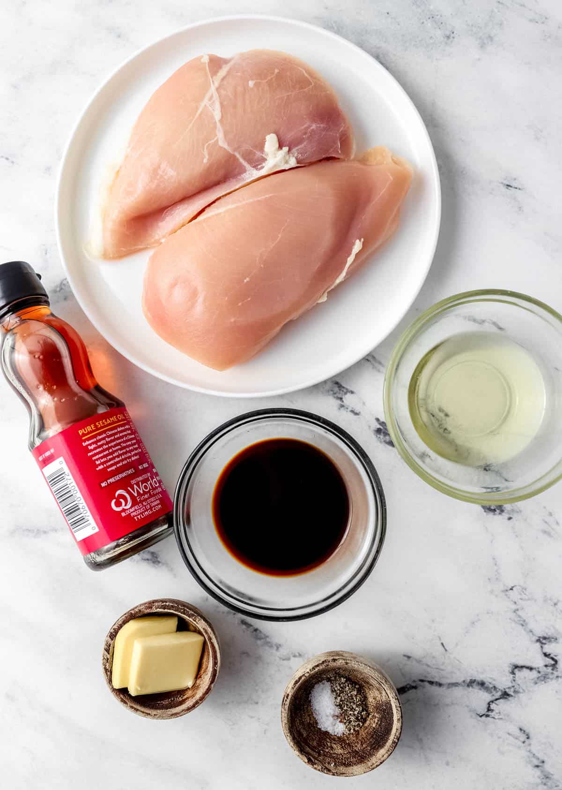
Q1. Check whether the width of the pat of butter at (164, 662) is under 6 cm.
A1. yes

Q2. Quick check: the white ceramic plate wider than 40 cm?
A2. no

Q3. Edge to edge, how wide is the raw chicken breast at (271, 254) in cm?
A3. 9.3 cm wide.

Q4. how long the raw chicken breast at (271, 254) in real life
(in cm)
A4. 16.3 cm end to end.

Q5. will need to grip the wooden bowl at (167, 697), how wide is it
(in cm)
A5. About 6.5 cm.

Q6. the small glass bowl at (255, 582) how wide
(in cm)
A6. The small glass bowl at (255, 582): about 11.8 cm.

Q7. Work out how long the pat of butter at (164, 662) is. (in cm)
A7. I'd put the pat of butter at (164, 662) at 4.6 cm.

